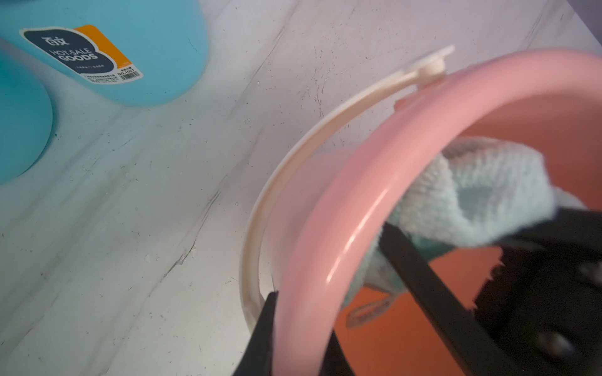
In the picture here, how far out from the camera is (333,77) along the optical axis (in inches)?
12.35

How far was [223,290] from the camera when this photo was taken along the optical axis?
261 mm

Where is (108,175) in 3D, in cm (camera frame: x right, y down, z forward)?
(-24.6, -1.2, 27.4)

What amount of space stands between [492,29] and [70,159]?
65.4cm

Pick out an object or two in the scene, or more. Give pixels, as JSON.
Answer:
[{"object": "thin cream handle", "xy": [286, 175]}]

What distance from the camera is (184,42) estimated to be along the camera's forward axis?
0.235 meters

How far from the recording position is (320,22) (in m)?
0.327

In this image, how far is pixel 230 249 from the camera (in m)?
0.269

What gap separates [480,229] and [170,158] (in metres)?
0.317

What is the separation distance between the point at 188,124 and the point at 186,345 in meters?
0.260

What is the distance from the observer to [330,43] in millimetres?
322

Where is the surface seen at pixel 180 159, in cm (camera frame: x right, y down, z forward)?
(-15.7, -3.2, 28.2)

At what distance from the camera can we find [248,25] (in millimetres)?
319

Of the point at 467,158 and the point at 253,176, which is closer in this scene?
the point at 467,158

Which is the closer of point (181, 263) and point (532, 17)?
point (181, 263)

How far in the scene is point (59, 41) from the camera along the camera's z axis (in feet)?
0.535

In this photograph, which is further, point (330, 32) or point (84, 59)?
point (330, 32)

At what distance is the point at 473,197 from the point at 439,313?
0.033 metres
